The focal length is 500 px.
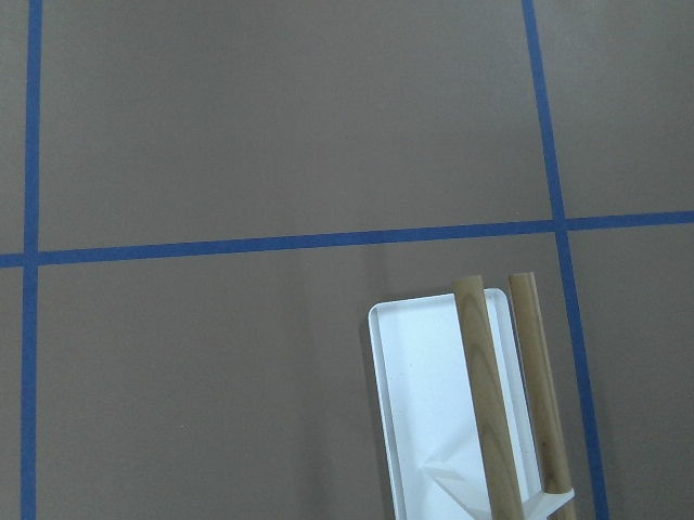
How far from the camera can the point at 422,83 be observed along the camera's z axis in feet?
1.34

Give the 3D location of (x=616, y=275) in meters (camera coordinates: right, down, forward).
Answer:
(0.212, 0.010, 0.397)

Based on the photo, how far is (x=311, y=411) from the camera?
0.36m

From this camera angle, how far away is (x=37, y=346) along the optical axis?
35.4cm

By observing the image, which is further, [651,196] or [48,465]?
[651,196]

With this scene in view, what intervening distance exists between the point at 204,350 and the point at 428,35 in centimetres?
30.8

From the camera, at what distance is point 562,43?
42.5 centimetres

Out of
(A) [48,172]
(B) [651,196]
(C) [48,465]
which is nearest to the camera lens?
(C) [48,465]

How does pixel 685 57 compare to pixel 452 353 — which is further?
pixel 685 57

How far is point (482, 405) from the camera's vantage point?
0.24m

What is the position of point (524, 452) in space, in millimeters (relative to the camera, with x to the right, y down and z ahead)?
(130, 140, 371)

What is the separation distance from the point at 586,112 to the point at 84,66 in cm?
40.3

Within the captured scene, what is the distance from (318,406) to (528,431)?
15.7cm

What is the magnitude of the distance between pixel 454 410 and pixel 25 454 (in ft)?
0.99

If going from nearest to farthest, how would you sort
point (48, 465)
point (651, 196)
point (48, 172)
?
1. point (48, 465)
2. point (48, 172)
3. point (651, 196)

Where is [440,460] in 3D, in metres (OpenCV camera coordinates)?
(0.067, 0.143, 0.363)

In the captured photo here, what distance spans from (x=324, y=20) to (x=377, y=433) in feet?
1.07

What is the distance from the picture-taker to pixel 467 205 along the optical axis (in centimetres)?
39.6

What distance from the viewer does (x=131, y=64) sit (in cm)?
39.2

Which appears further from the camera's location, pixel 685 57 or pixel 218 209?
pixel 685 57

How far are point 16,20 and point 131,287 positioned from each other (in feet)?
0.76

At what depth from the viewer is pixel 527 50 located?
42.2 cm

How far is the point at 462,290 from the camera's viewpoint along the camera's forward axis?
24.6 cm
